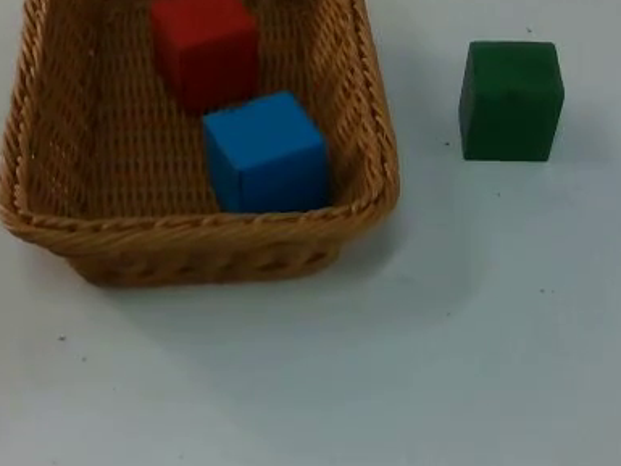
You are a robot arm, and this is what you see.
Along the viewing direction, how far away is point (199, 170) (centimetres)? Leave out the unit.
56.4
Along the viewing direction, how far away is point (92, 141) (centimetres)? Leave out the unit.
57.4
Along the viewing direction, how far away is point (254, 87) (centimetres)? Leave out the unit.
60.2
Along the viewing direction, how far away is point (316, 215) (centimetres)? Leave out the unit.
46.0
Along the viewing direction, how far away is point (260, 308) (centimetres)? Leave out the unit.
50.4
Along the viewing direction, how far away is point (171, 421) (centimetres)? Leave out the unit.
45.4
